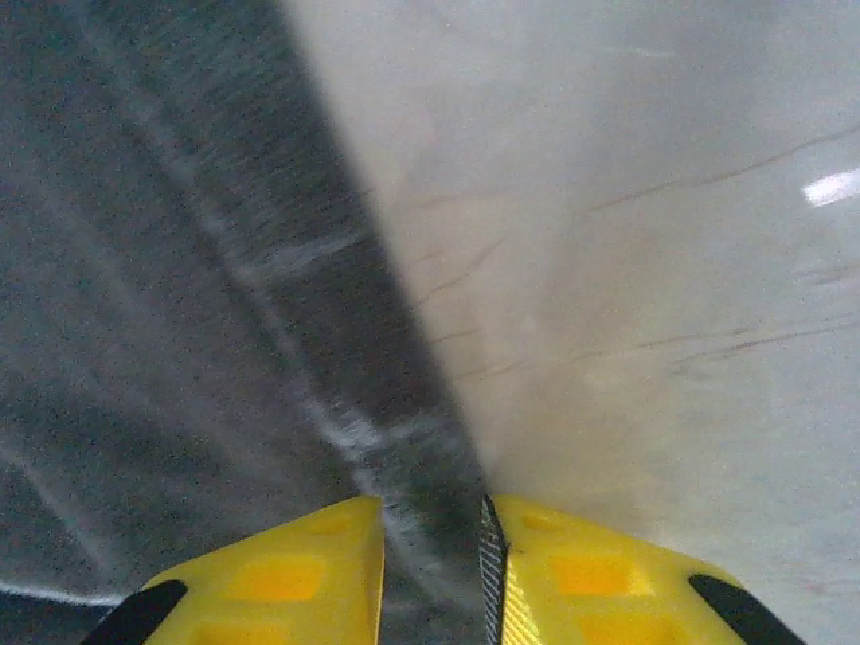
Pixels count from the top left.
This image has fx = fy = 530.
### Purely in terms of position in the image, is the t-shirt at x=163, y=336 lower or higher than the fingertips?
higher

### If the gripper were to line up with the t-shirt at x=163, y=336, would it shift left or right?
left

